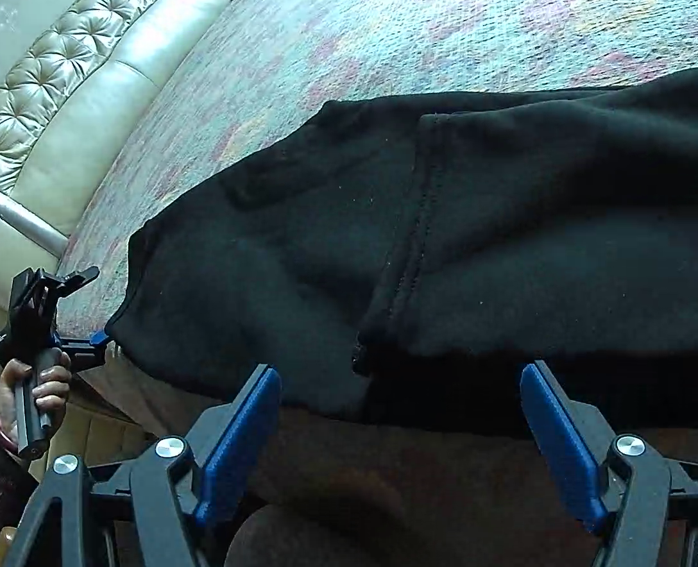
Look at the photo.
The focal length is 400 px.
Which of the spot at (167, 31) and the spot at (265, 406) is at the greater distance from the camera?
The spot at (167, 31).
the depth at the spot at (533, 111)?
Approx. 6.6 inches.
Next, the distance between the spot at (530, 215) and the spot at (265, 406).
Approx. 5.3 inches.
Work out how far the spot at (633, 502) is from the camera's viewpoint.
Approx. 2.0 inches.
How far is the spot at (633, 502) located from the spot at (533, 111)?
Approx. 7.1 inches.
